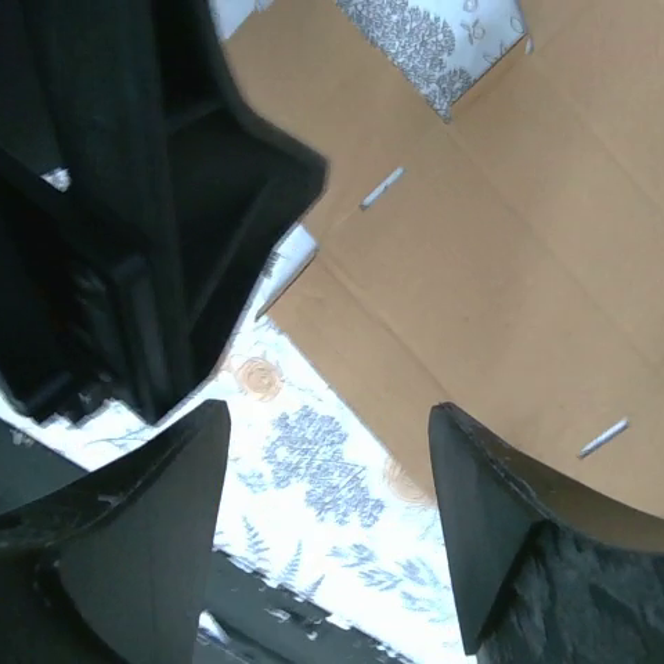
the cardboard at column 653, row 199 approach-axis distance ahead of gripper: 15.3 cm
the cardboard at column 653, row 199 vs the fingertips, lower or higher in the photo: higher
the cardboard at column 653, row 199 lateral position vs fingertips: right 15.6 cm
